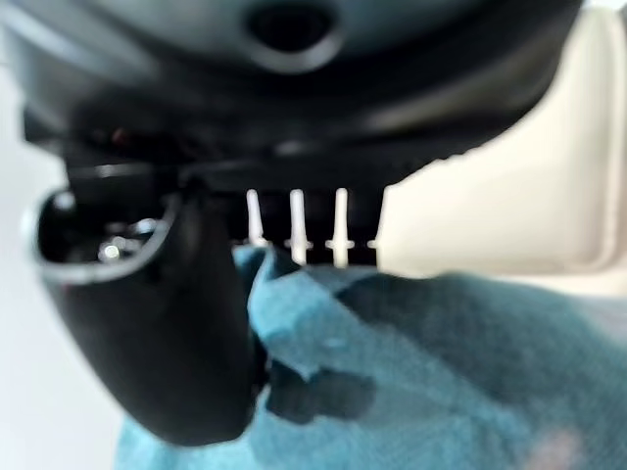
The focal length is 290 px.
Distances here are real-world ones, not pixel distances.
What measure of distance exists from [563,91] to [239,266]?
404mm

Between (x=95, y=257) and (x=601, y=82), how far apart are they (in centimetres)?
43.8

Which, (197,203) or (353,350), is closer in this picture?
(197,203)

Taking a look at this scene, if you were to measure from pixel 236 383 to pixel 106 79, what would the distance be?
7.8 centimetres

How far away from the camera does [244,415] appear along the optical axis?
91 millimetres

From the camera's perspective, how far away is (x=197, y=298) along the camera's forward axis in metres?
0.068

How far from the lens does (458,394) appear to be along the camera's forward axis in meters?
0.096

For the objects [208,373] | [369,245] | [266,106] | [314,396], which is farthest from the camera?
[369,245]

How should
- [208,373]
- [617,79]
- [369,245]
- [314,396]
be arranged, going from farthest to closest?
[617,79] > [369,245] > [314,396] > [208,373]

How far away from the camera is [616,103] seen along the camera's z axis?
0.285 metres

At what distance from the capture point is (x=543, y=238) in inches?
13.89

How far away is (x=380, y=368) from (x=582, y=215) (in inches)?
13.52

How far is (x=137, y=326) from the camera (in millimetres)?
63

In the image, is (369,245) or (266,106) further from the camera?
(369,245)

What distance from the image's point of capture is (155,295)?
0.060 m

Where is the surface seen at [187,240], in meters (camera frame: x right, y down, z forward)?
(-0.027, -0.001, 0.063)

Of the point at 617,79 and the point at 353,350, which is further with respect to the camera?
the point at 617,79

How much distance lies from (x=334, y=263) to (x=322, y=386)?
53 millimetres

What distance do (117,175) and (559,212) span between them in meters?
0.412

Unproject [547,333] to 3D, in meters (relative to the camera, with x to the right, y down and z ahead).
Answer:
(0.081, 0.031, 0.102)

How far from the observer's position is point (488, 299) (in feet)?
0.361

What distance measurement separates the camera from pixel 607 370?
9.4 cm

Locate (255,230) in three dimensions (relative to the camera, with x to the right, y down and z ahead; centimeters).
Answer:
(-2.4, -0.6, 12.5)
